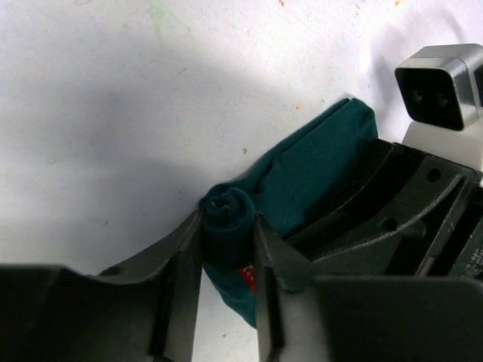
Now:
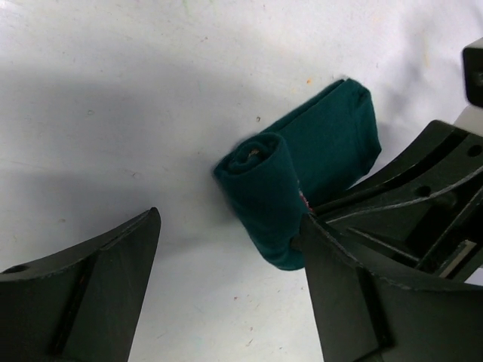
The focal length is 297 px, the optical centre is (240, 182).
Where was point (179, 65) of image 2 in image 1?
[155, 101]
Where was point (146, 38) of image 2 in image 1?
[115, 75]
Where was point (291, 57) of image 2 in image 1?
[279, 84]
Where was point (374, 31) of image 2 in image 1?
[366, 51]
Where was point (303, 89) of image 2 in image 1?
[292, 116]
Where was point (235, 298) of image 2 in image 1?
[224, 335]
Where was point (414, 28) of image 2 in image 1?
[406, 45]
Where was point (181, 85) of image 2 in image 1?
[157, 122]
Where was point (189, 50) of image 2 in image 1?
[166, 83]
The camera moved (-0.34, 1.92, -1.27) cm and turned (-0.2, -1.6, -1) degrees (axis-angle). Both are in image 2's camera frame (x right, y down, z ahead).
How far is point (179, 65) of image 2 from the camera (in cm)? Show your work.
In image 1: (155, 101)
Lens distortion: small
Without the rotation = (155, 101) rotated by (0.2, 1.6, 1) degrees = (165, 99)
Disparity in y = 99 - 65 = 34 px
Pixels from centre = 99 - 182 = -83 px
Depth = (focal length * move down - pixels from centre * move ahead) / disparity = (297 * 1.92 - (-83) * (-1.27)) / 34 = (570.24 - 105.41) / 34 = 464.83 / 34 = 13.7 cm
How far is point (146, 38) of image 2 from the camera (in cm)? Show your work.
In image 1: (115, 75)
Lens distortion: small
Without the rotation = (115, 75) rotated by (0.2, 1.6, 1) degrees = (126, 73)
Disparity in y = 73 - 38 = 35 px
Pixels from centre = 73 - 182 = -109 px
Depth = (focal length * move down - pixels from centre * move ahead) / disparity = (297 * 1.92 - (-109) * (-1.27)) / 35 = (570.24 - 138.43) / 35 = 431.81 / 35 = 12.3 cm
